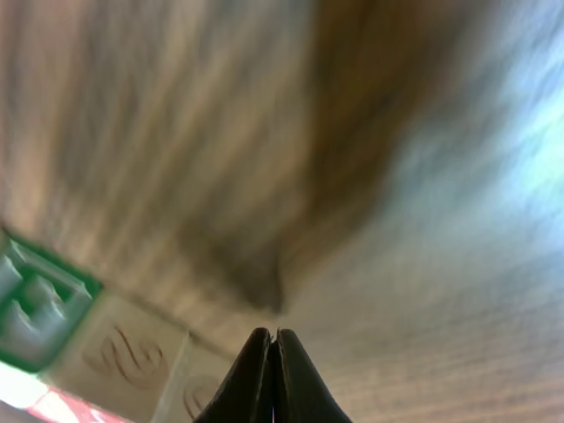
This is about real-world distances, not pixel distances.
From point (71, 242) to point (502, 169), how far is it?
0.330 ft

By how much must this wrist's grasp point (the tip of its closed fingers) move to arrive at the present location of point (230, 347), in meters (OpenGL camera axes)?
(-0.013, -0.008, -0.025)

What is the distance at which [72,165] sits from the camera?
8.1cm

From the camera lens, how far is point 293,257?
8.7 centimetres

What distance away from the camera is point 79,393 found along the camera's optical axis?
0.294ft

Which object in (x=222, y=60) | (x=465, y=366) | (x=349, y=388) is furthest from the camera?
(x=349, y=388)

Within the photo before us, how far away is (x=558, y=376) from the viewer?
9.8 cm

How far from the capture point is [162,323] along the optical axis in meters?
0.114

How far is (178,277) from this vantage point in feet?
0.330

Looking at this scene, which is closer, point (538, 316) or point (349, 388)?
point (538, 316)

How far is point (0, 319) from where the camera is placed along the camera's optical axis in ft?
0.291

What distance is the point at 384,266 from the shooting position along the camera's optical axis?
0.084m

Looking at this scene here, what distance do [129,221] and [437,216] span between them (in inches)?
2.66

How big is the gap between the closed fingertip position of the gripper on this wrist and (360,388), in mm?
44

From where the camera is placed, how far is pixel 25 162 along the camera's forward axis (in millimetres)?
83

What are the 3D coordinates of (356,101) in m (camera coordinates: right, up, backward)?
(0.012, 0.017, -0.060)

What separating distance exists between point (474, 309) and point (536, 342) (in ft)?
0.062

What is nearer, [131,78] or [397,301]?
[131,78]

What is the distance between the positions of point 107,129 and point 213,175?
2.2cm

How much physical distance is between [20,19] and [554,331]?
123 mm

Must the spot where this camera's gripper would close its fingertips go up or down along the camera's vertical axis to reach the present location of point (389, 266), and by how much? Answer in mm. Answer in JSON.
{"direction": "up", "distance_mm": 23}

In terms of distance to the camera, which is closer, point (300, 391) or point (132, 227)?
point (300, 391)

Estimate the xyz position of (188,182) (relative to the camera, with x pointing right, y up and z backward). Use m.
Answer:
(-0.019, 0.006, -0.078)

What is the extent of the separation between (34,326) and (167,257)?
3.6cm

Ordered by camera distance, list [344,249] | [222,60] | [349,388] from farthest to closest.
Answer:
[349,388] > [344,249] > [222,60]

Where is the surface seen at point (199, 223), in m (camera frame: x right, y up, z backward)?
(-0.019, -0.003, -0.085)

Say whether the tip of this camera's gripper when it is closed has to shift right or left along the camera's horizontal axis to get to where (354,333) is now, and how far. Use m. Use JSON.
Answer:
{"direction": "right", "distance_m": 0.022}
